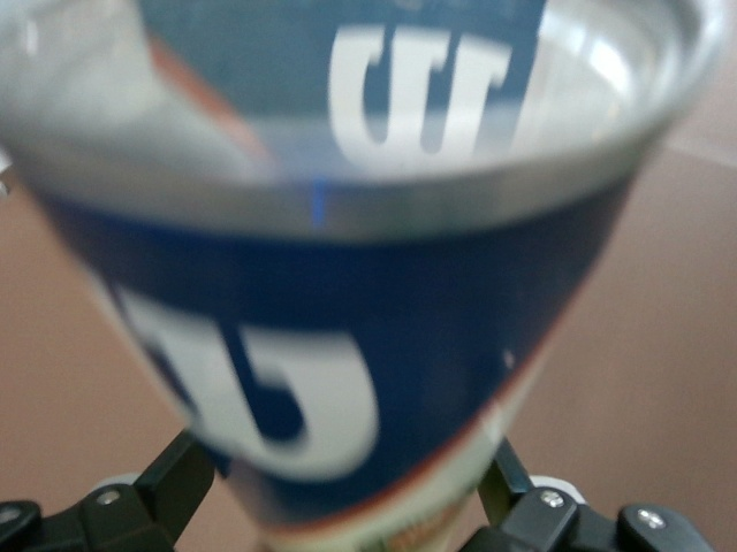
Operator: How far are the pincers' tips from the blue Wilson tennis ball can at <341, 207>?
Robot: ~0.128 metres
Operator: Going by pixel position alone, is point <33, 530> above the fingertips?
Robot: no
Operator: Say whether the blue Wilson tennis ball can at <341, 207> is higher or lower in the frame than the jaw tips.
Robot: higher
